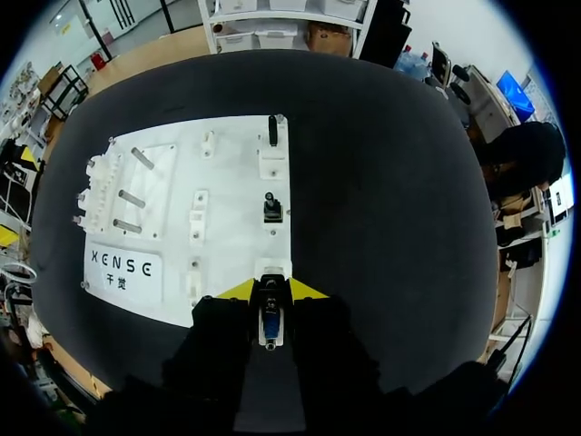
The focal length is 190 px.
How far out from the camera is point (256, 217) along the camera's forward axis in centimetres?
18.9

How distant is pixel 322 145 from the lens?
0.222 m

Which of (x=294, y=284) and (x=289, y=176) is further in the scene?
(x=289, y=176)

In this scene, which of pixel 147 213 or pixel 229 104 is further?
pixel 229 104

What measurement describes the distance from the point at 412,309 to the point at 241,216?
23.0 centimetres

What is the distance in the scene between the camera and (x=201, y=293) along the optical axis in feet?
0.543

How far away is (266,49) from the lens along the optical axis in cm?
29.2

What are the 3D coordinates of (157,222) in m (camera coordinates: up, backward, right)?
(-0.011, -0.181, -0.135)

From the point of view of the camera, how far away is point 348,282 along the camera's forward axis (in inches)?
7.08

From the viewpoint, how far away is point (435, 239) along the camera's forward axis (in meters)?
0.194

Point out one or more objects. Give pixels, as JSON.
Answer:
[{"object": "small black USB connector", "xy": [270, 320]}]

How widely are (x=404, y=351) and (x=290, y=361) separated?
0.147 meters

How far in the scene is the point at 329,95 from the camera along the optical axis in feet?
0.821

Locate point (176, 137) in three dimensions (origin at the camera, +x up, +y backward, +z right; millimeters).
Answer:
(100, -217, -138)

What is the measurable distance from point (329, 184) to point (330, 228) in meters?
0.049

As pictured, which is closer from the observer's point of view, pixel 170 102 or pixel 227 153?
pixel 227 153

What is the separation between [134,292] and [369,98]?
43.8 centimetres

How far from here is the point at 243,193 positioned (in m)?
0.196
